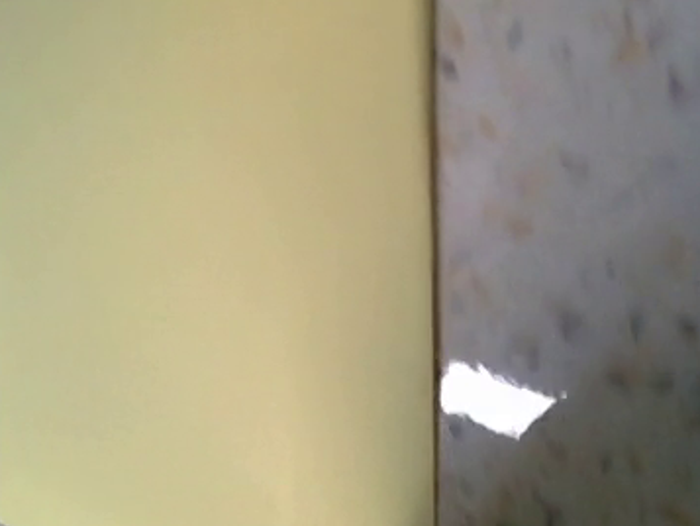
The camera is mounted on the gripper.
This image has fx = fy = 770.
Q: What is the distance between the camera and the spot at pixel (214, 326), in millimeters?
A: Around 105 millimeters.
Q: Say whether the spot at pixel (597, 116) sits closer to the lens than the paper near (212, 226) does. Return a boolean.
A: True
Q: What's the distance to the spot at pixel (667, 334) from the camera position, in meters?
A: Around 0.060 meters.
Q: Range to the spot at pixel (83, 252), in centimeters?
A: Around 12.6 centimeters.
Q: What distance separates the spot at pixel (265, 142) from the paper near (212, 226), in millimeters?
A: Around 16 millimeters.
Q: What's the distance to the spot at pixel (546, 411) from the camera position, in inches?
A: Around 2.8 inches.
